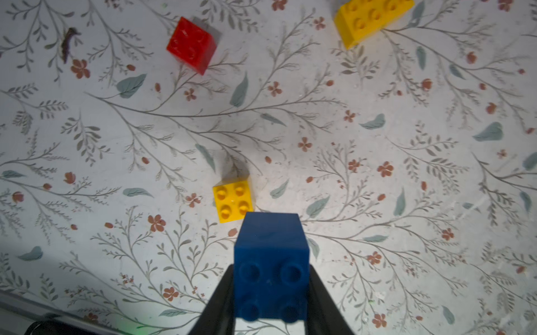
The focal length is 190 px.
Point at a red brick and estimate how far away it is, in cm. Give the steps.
Position in the image: (192, 44)
Opposite edges: (182, 62), (202, 29)
Apparent size = sqrt((202 - 182)^2 + (62 - 29)^2) = 39 px
Actual size: about 3.3 cm
Distance from the camera = focal length * actual size / apparent size = 190 * 3.3 / 39 = 16.1 cm
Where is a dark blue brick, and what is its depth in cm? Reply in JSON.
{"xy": [270, 240], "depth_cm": 8.5}
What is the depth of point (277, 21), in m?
0.190
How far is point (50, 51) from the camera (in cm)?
18.6
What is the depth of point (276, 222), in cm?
10.6
